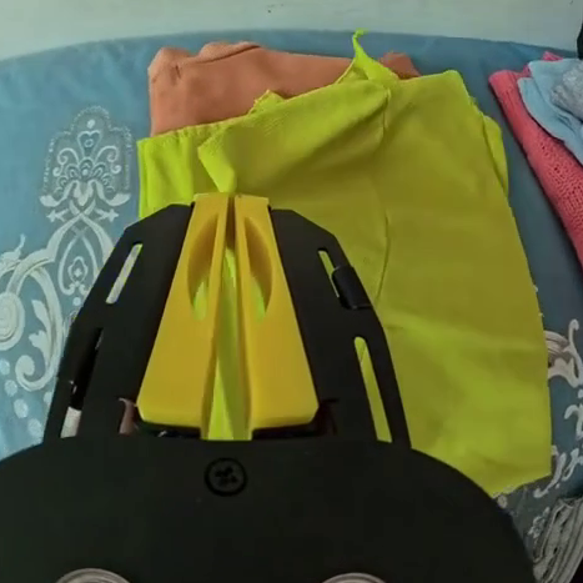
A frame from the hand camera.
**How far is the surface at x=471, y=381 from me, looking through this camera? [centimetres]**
Roughly 28.4 cm

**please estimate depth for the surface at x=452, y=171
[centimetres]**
Roughly 30.5 cm

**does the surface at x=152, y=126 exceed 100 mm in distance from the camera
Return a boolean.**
True

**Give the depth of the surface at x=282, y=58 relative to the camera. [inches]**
Roughly 11.8 in

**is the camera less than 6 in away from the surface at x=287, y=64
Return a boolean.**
False

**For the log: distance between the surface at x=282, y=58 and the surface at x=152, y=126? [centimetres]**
Roughly 15.2 cm

